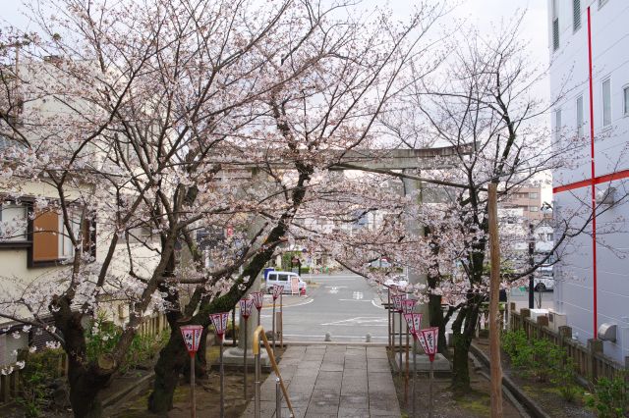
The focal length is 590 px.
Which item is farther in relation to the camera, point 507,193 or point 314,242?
point 507,193

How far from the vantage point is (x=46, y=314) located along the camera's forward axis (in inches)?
498

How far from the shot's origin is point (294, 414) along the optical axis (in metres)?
10.5

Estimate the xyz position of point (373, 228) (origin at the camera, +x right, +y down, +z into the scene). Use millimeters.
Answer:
(1437, 463, 14164)

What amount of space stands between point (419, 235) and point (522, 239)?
8.64ft

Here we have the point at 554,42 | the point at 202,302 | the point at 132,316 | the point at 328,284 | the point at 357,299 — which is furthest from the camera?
the point at 328,284

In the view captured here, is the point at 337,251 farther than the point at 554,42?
No

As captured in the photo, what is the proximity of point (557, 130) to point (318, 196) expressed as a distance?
8159 millimetres

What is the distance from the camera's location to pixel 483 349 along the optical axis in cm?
1700

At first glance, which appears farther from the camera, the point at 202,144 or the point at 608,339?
the point at 608,339

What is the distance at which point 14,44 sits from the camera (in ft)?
21.2

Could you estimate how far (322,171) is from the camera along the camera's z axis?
366 inches

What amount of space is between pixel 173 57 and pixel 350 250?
3.93m

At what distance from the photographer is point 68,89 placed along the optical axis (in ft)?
25.7

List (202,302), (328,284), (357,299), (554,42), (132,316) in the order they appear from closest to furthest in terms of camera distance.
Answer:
(132,316) < (202,302) < (554,42) < (357,299) < (328,284)

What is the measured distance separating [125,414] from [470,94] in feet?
30.0

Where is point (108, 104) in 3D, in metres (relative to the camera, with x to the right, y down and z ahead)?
(-2.71, -1.38, 7.70)

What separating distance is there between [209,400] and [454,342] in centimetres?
520

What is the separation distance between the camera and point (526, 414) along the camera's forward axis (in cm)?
1082

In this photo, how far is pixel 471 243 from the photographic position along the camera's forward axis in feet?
38.2

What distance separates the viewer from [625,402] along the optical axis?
8.40 meters

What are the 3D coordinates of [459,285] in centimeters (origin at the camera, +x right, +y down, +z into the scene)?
(287, 151, 1159)

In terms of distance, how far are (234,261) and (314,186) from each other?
1768mm
